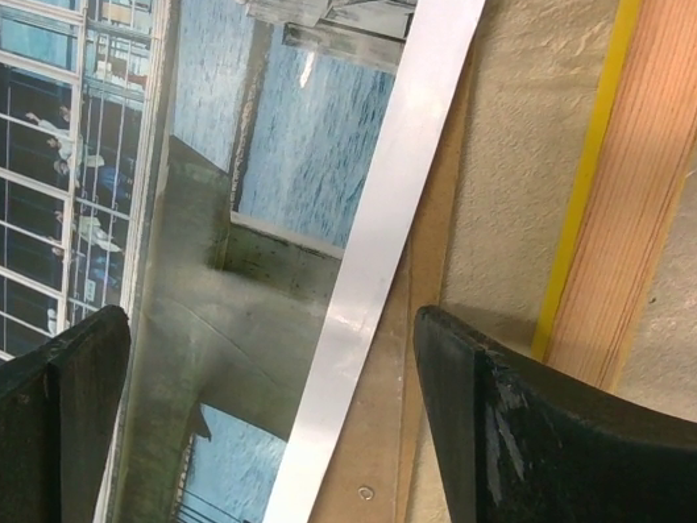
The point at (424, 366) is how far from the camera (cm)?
14.7
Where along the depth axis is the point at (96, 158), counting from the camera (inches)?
6.3
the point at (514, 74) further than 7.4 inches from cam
nope
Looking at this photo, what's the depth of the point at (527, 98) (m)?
0.134
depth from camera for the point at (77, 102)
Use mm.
155
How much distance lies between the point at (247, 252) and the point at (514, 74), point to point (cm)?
8.1
